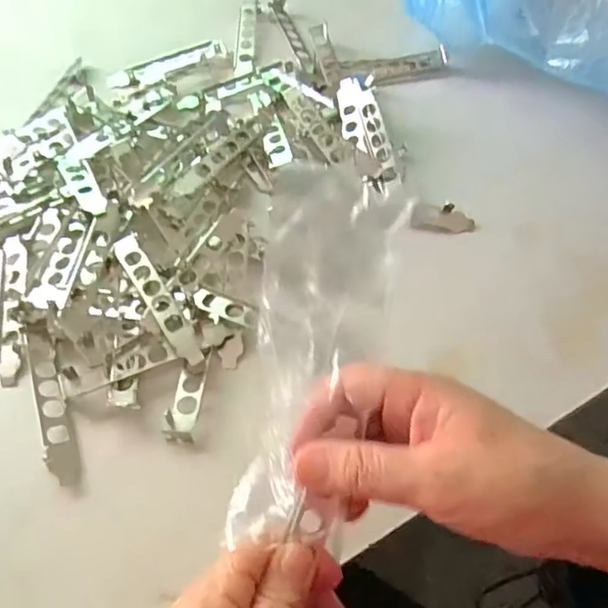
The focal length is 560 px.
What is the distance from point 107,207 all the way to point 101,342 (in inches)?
4.40

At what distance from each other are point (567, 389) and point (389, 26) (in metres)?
0.44

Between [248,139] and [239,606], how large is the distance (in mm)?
372

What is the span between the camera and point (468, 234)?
1.485 ft

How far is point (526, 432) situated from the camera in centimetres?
24.8

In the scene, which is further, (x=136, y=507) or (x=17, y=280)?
(x=17, y=280)

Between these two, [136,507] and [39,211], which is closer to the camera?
[136,507]

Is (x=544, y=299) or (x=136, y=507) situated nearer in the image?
(x=136, y=507)

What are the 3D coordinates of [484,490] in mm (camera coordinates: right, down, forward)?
(73, 76, 229)

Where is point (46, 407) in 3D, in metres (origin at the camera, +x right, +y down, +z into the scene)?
(-0.172, 0.070, 0.378)

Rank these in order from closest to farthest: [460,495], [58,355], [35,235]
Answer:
1. [460,495]
2. [58,355]
3. [35,235]

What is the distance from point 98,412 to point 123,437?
0.079 feet

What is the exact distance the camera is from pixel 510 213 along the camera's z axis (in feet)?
1.50

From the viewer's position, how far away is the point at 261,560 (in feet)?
0.86

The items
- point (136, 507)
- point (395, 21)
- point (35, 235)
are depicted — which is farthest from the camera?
point (395, 21)

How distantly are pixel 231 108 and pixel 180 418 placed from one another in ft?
0.96

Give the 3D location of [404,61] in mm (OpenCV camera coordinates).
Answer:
(98, -235, 548)

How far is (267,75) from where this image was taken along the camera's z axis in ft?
1.77

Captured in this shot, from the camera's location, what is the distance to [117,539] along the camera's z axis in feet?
1.15

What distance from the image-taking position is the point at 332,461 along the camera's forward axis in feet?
0.83

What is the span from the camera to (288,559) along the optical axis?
10.59 inches

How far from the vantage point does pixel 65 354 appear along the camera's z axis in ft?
1.32

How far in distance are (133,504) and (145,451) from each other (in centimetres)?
3.4
